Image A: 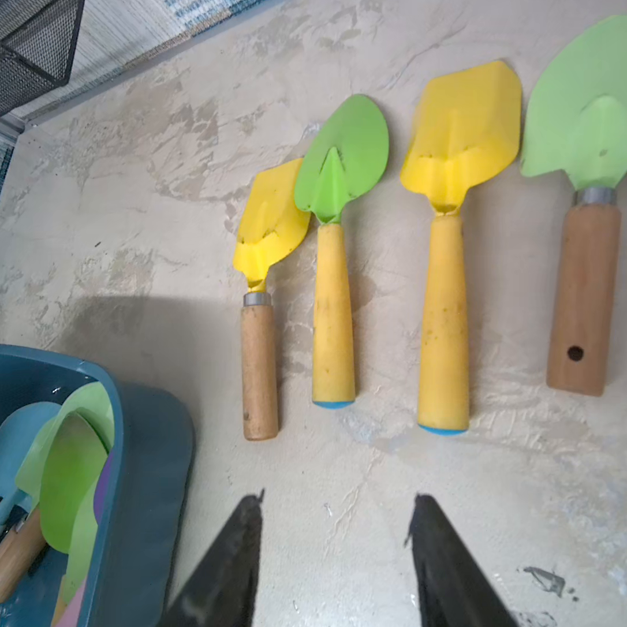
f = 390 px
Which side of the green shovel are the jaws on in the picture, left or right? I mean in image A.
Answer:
left
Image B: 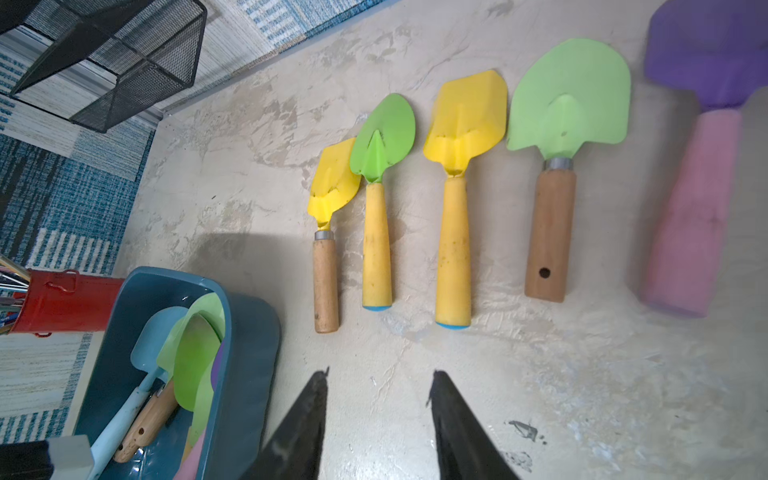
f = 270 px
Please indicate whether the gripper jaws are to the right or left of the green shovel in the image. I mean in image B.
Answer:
left
